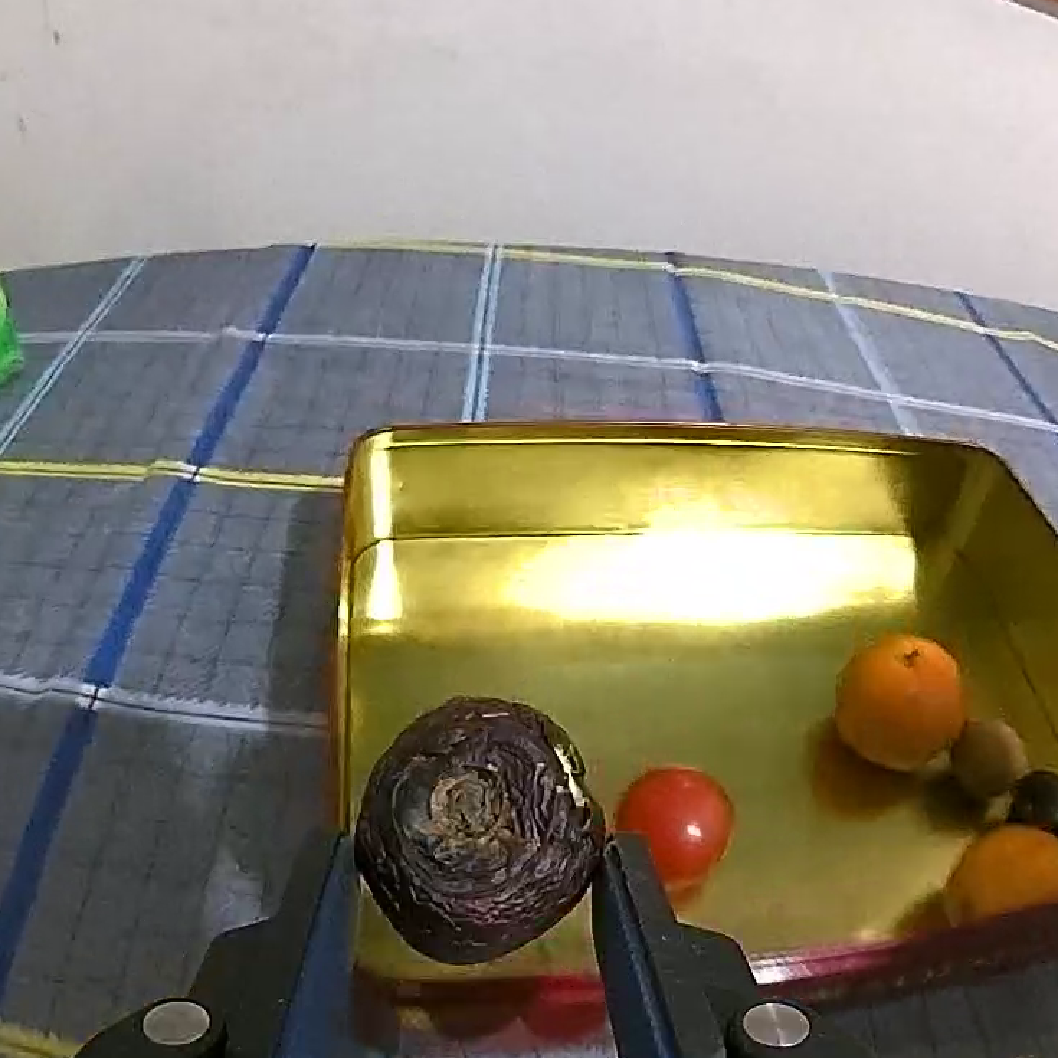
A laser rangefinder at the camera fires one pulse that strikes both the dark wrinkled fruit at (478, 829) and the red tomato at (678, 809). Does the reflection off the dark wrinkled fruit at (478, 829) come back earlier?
yes
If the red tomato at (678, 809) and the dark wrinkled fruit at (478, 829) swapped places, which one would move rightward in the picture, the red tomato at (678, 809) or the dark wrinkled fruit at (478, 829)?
the dark wrinkled fruit
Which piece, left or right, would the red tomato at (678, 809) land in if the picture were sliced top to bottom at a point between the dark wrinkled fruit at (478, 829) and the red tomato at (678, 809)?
right
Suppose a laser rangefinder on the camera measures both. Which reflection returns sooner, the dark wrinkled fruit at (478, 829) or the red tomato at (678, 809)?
the dark wrinkled fruit
